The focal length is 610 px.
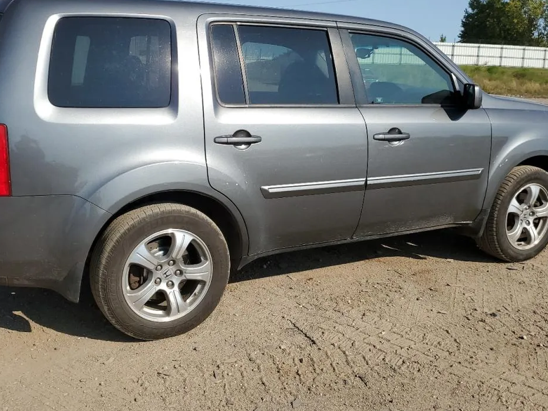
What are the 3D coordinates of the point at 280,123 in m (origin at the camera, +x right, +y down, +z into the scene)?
(0.04, -0.50, 3.74)

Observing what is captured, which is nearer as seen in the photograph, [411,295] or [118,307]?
[118,307]

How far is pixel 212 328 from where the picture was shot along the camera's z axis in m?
3.73

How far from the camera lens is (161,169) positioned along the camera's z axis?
3.31 metres

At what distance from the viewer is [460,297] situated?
14.1 ft

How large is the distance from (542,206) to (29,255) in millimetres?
3947

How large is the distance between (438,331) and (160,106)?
2.12 m

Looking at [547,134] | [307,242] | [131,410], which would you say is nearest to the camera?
[131,410]

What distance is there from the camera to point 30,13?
10.2 feet

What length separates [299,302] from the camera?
13.5 feet

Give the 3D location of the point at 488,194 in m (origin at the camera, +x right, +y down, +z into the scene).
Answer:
(1.63, -0.09, 4.73)

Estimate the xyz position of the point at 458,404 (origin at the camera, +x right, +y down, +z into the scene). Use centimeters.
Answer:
(87, 94, 299)

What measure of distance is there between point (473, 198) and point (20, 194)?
322 cm

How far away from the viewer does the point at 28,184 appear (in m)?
3.03

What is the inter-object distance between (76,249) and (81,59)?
102 centimetres

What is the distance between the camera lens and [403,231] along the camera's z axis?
14.8 ft

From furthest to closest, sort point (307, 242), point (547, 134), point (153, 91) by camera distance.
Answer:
point (547, 134) > point (307, 242) > point (153, 91)

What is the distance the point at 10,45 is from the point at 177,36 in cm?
91

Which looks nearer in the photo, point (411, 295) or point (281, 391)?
point (281, 391)

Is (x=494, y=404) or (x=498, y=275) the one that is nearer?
(x=494, y=404)

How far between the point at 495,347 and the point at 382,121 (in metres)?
1.58

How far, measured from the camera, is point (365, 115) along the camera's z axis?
4.11 meters

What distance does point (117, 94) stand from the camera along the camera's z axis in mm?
3280
